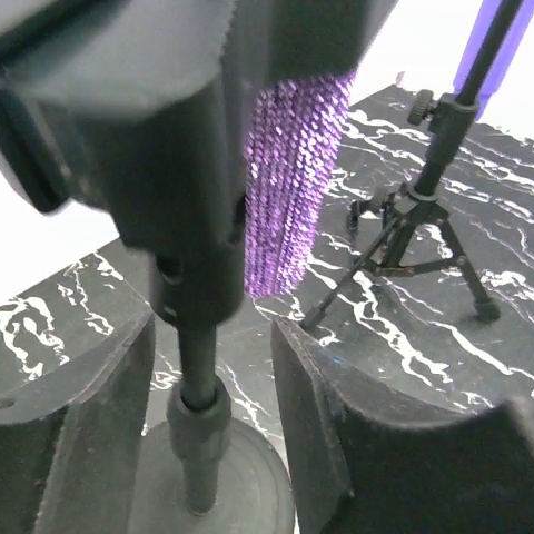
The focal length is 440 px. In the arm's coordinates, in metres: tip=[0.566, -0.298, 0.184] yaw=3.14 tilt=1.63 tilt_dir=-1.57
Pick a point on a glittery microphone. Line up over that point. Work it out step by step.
Glittery microphone: pixel (298, 167)
Going straight down, the gripper lands at: (210, 481)
Gap right in the image ≈ 0.021 m
Gap up in the image ≈ 0.004 m
Image right, in the arm's axes = (cos(yaw), sin(yaw)) = (cos(3.14), sin(3.14)) = (-1.000, 0.002)
Image up, in the arm's axes = (-sin(yaw), cos(yaw)) = (-0.002, -1.000)
Move = gap right × image right + gap up × image up = 0.021 × (-1.000, 0.002) + 0.004 × (-0.002, -1.000) = (-0.021, -0.004) m
Goal = tip + move = (0.566, -0.298) + (-0.021, -0.004) = (0.545, -0.302) m
Distance to move = √((-0.021)² + (-0.004)²) = 0.021 m
Lined up before moving (within 0.02 m)? 0.021 ≥ 0.02, so no
